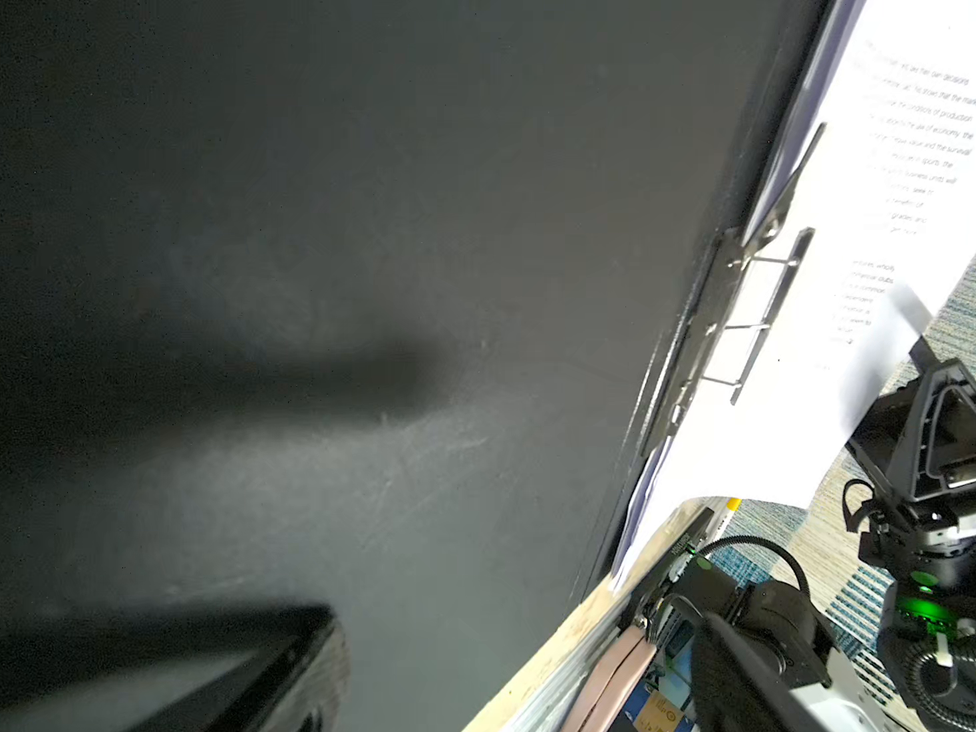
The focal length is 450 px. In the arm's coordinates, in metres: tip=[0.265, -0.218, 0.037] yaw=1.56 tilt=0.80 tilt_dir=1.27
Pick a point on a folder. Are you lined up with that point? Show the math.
Folder: at (458, 207)
Going straight down, the gripper lands at: (436, 552)
Offset right in the image ≈ 0.011 m
Offset up in the image ≈ 0.077 m
Image right, in the arm's axes = (cos(yaw), sin(yaw)) = (cos(1.56), sin(1.56)) = (0.011, 1.000)
Image up, in the arm's axes = (-sin(yaw), cos(yaw)) = (-1.000, 0.011)
Move = offset right × image right + offset up × image up = 0.011 × (0.011, 1.000) + 0.077 × (-1.000, 0.011) = (-0.077, 0.012) m
New position = tip + move = (0.265, -0.218) + (-0.077, 0.012) = (0.188, -0.206) m
Length of the move = √((-0.077)² + 0.012²) = 0.078 m
Lined up (within 0.02 m)? 0.078 ≥ 0.02, so no
